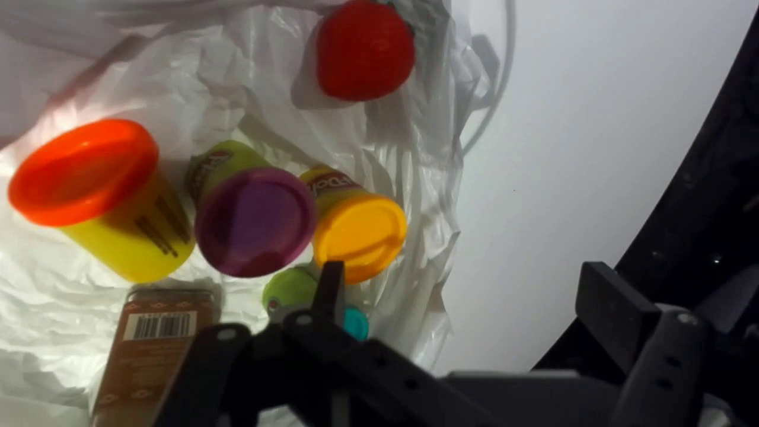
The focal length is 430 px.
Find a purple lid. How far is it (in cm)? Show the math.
Pixel: (257, 212)
Endpoints: (205, 257), (306, 187)
Size in pixels = sqrt((306 - 205)^2 + (257 - 187)^2) = 123 px
True size: about 4.9 cm
Depth = focal length * true size / size in pixels = 430 * 4.9 / 123 = 17.1 cm
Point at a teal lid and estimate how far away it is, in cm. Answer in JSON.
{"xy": [359, 325], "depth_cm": 25.8}
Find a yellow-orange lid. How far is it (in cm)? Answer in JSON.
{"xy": [359, 236], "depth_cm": 21.0}
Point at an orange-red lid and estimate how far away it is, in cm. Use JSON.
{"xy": [85, 171], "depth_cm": 15.7}
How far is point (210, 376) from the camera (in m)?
0.09
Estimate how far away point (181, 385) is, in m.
0.09
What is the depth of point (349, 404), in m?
0.10
